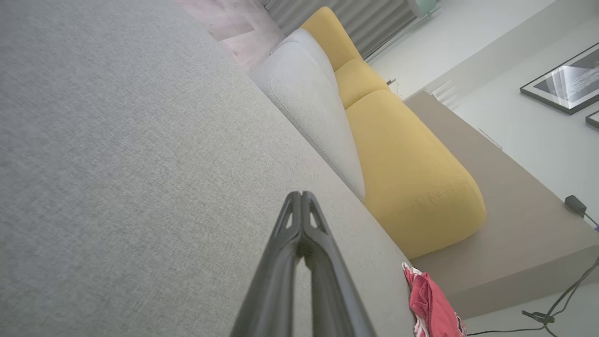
Prompt: how much behind point (x=183, y=54) is the garment near (x=431, y=304)
Answer in a sentence.
Response: From the camera, the garment near (x=431, y=304) is more distant than point (x=183, y=54) by 16.7 centimetres.

Prompt: distance camera point (x=368, y=179)
Answer in a sentence.
Response: From the lens, point (x=368, y=179) is about 98.9 centimetres away.

Prompt: Give me the depth of point (x=76, y=166). Answer in a sentence.
Response: In this image, the depth of point (x=76, y=166) is roughly 14.3 centimetres.

Prompt: What's the distance from my viewpoint to point (x=520, y=216)? Answer in a sentence.
Response: The camera sees point (x=520, y=216) at a depth of 80.1 centimetres.

Prompt: What depth does the camera see point (x=407, y=183) at? Answer in a sentence.
Response: Looking through the camera, point (x=407, y=183) is about 83.3 centimetres away.

Prompt: Determine whether point (x=355, y=170) is positioned farther from the camera than point (x=381, y=18). Write 1 for yes and 0 for no.
Response: 0

Prompt: need distance the garment near (x=431, y=304) to point (x=520, y=216)
Answer in a sentence.
Response: Going straight from the garment near (x=431, y=304) to point (x=520, y=216) covers 64.4 centimetres.

